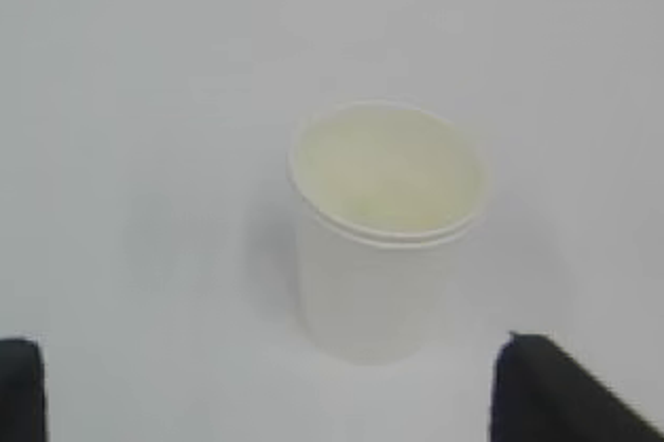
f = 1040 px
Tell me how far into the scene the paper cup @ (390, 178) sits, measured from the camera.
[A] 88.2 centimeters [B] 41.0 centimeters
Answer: [B]
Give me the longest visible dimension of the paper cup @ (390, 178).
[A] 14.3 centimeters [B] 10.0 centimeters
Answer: [B]
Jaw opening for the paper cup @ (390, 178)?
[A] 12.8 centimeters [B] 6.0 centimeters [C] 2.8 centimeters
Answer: [B]
